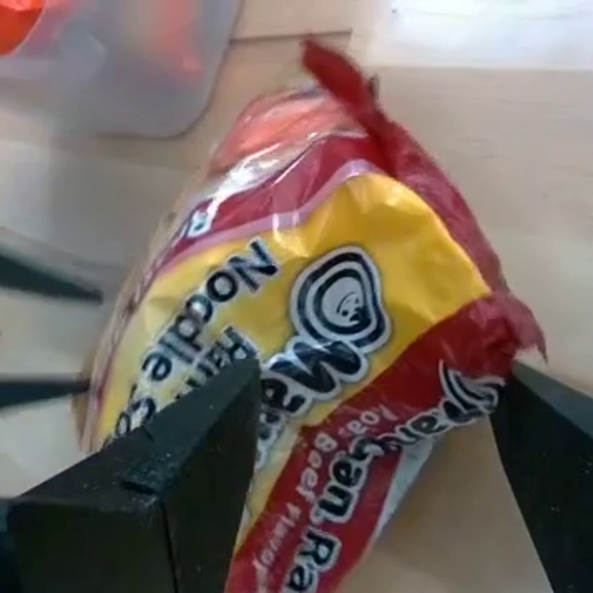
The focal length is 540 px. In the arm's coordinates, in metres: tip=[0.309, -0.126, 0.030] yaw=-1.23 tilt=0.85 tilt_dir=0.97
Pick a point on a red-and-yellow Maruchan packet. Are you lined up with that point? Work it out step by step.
Red-and-yellow Maruchan packet: pixel (323, 271)
Going straight down, the gripper lands at: (390, 390)
Error right in the picture ≈ -0.006 m
Error up in the picture ≈ 0.021 m
Picture right, in the arm's axes = (cos(yaw), sin(yaw)) = (cos(-1.23), sin(-1.23)) = (0.334, -0.942)
Picture up, in the arm's axes = (-sin(yaw), cos(yaw)) = (0.942, 0.334)
Move = error right × picture right + error up × picture up = -0.006 × (0.334, -0.942) + 0.021 × (0.942, 0.334) = (0.018, 0.013) m
New position = tip + move = (0.309, -0.126) + (0.018, 0.013) = (0.327, -0.113) m
Distance to move = √(0.018² + 0.013²) = 0.022 m
Lined up (within 0.02 m)? 0.022 ≥ 0.02, so no
